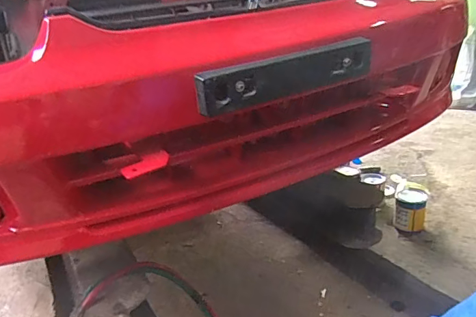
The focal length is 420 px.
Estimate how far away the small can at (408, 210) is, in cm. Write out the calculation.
Edge pixels: (410, 187), (410, 234)
Real size ≈ 17.2 cm
Apparent size = 234 − 187 = 47 px
Depth = focal length × real size / apparent size = 420 × 17.2 / 47 = 153.7 cm
